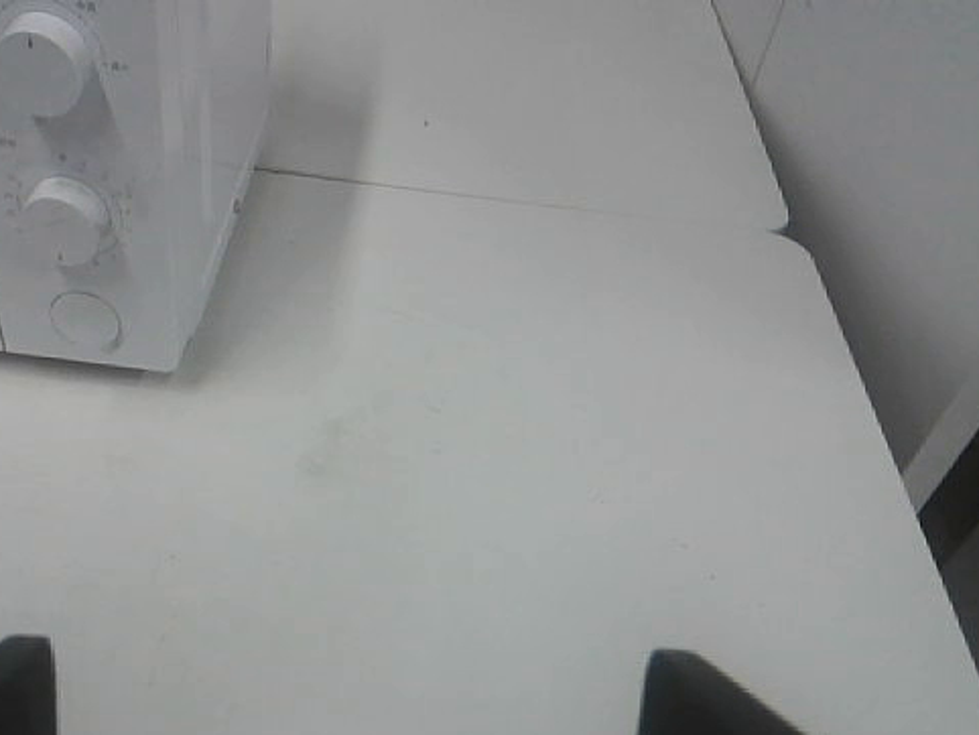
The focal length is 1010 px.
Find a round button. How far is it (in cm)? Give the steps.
Position in the image: (86, 319)
Endpoints: (53, 321), (118, 321)
Size in the image = 118 - 53 = 65 px
Real size ≈ 3.4 cm
Distance = focal length · real size / size in the image = 1010 · 3.4 / 65 = 52.8 cm
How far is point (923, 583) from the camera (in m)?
0.48
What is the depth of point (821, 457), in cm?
53.6
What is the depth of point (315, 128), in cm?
74.6
